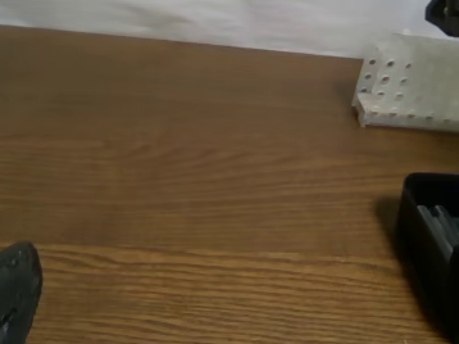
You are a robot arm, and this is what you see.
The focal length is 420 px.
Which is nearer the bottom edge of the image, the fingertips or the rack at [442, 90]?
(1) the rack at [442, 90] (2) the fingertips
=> 2
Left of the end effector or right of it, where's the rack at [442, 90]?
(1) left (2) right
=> 2
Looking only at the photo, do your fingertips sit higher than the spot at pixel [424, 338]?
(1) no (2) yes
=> 2
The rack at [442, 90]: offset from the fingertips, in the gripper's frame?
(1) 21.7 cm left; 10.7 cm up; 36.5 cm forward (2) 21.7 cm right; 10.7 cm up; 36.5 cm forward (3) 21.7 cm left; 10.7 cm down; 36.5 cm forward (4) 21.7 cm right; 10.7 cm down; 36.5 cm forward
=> 4
